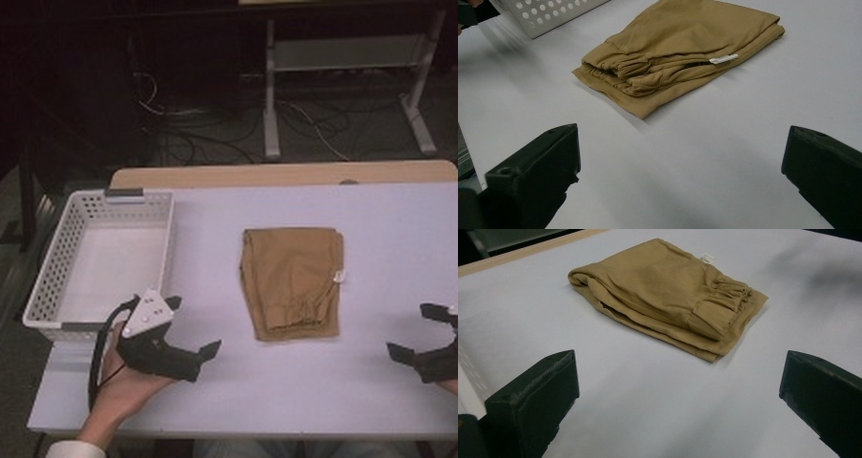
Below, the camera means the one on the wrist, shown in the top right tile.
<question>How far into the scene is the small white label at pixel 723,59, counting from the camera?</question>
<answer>Approximately 21.5 cm.</answer>
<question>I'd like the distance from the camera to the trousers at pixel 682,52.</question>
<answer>That's 22.3 cm.</answer>
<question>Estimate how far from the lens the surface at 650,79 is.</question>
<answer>Close to 21.1 cm.</answer>
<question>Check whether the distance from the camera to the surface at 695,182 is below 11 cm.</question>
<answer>Nope</answer>
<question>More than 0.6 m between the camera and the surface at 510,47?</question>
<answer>Nope</answer>
